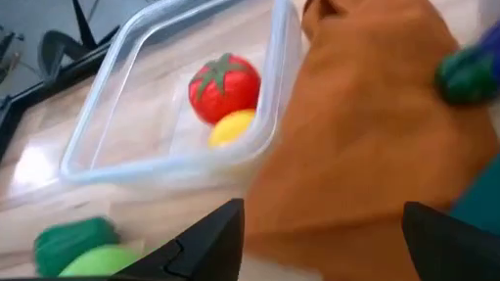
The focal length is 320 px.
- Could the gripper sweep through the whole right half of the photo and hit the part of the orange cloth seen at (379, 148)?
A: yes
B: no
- A
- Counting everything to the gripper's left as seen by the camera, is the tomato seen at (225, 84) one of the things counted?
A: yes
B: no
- A
